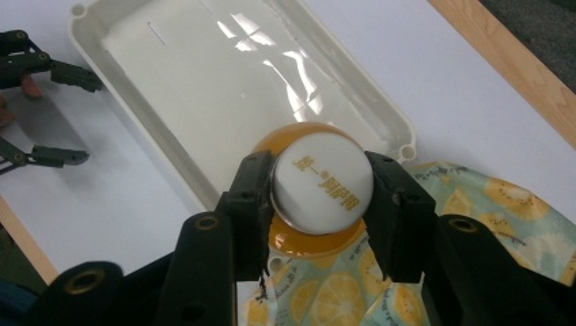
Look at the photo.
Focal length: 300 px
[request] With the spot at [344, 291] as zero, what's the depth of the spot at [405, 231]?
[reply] -0.138 m.
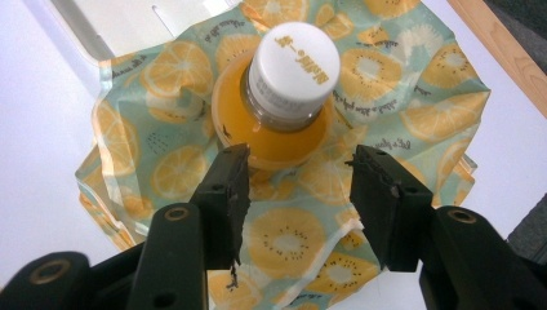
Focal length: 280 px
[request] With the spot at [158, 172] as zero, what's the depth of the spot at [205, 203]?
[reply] -0.135 m.
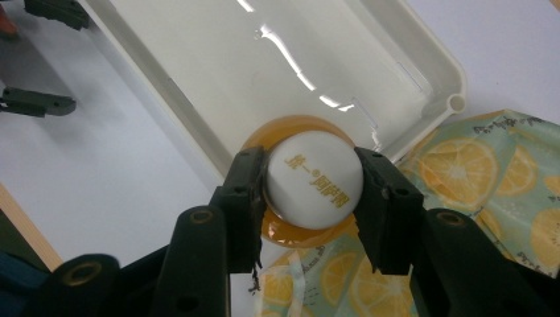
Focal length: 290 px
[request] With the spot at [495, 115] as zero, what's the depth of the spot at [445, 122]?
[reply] 0.056 m.
